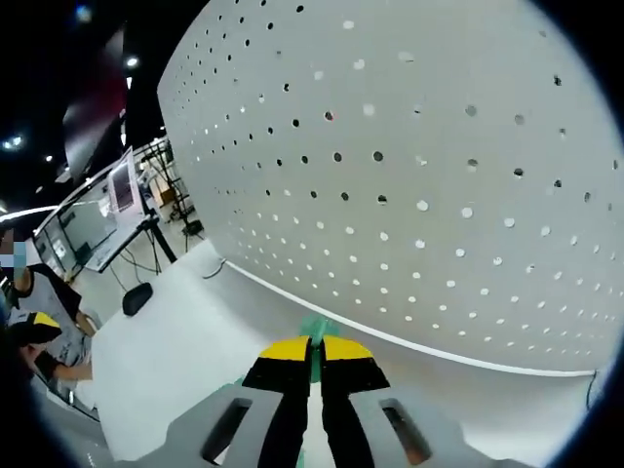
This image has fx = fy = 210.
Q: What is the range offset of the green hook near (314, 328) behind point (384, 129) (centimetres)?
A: The additional distance from the camera to the green hook near (314, 328), beyond point (384, 129), is 3.4 centimetres.
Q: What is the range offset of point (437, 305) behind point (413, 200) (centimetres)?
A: The additional distance from the camera to point (437, 305), beyond point (413, 200), is 2.8 centimetres.
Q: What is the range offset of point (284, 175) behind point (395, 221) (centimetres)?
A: The additional distance from the camera to point (284, 175), beyond point (395, 221), is 3.4 centimetres.
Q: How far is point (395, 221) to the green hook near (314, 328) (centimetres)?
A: The 3D distance between point (395, 221) and the green hook near (314, 328) comes to 8.2 centimetres.
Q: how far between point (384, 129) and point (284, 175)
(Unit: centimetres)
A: The 3D distance between point (384, 129) and point (284, 175) comes to 8.6 centimetres.
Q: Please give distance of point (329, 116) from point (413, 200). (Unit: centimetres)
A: The real-world distance between point (329, 116) and point (413, 200) is approximately 6.7 centimetres.
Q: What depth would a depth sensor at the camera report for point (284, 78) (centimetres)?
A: From where the picture was taken, point (284, 78) is about 9.9 centimetres away.
